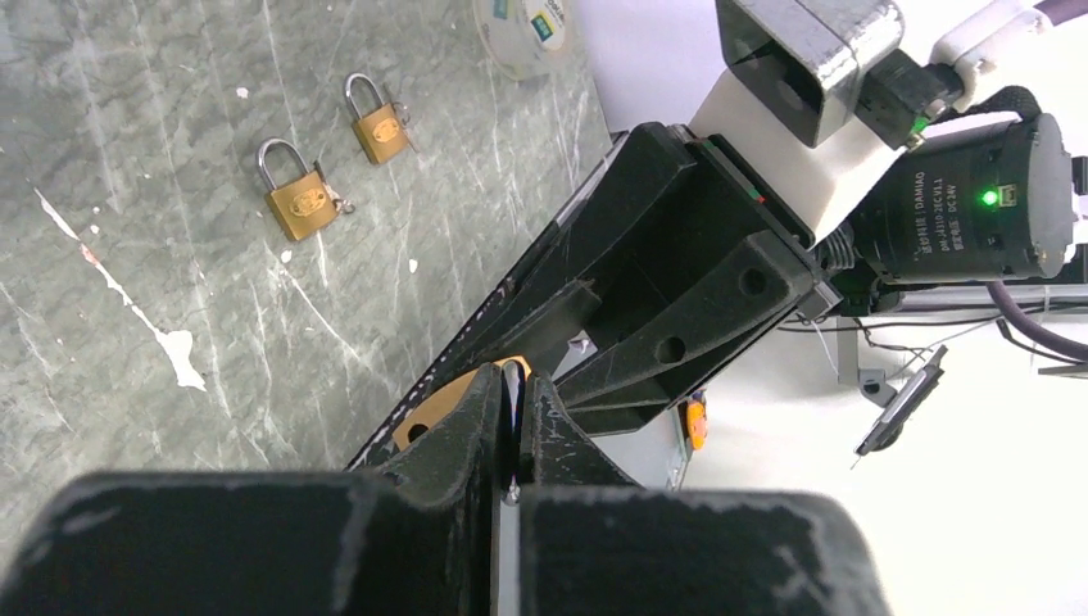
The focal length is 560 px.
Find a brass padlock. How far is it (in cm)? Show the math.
Position in the image: (379, 131)
Edges: (351, 73), (393, 156)
Apparent size = √((393 - 351)² + (156 - 73)²) = 93 px
Physical size ≈ 6.1 cm
Distance = focal length · physical size / apparent size = 560 · 6.1 / 93 = 36.7 cm
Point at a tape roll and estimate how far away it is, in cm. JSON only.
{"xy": [526, 28], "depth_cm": 50.8}
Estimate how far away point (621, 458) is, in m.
0.751
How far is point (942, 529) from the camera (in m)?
1.266
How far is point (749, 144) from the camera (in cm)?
17.6
